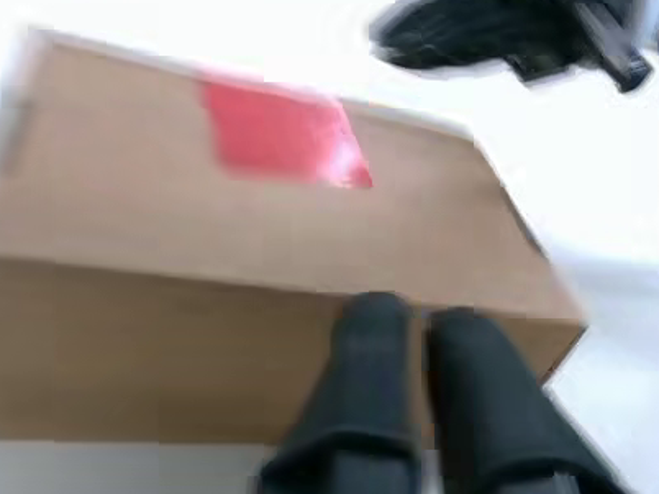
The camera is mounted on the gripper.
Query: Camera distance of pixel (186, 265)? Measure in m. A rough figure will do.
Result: approximately 0.13 meters
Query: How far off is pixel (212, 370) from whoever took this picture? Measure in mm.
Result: approximately 143 millimeters
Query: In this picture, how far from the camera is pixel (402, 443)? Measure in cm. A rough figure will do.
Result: approximately 7 centimeters
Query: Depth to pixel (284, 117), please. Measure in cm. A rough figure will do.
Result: approximately 19 centimeters
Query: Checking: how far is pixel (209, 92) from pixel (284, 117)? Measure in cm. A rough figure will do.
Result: approximately 2 centimeters
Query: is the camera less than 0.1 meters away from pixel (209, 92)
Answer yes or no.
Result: no
